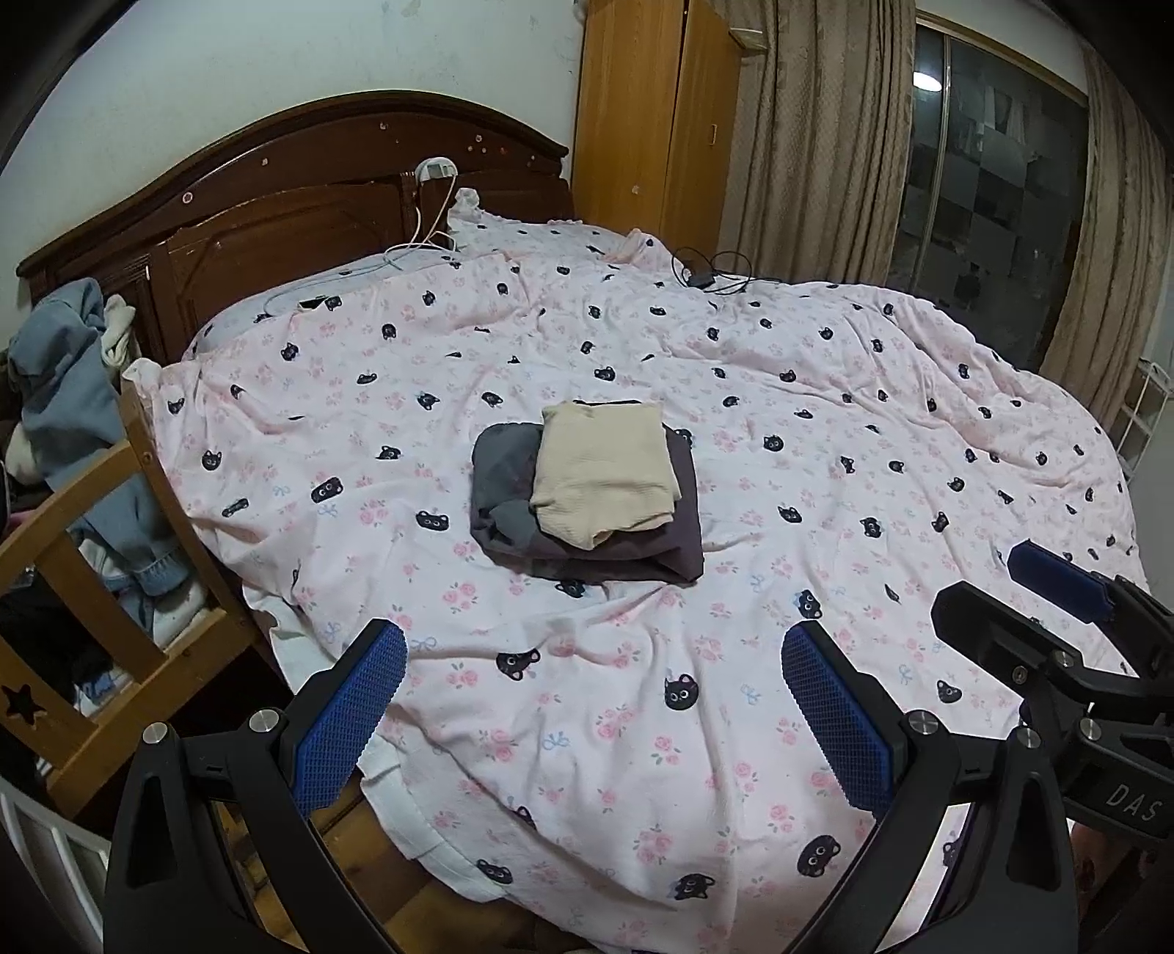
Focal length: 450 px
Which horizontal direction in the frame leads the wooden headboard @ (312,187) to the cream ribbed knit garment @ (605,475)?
Right
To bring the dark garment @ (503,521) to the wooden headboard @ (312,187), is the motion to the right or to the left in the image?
Left
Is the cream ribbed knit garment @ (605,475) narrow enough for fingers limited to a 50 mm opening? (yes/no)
No
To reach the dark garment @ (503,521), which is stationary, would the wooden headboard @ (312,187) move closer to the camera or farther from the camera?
Closer
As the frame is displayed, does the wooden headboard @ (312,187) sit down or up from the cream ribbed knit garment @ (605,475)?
Up
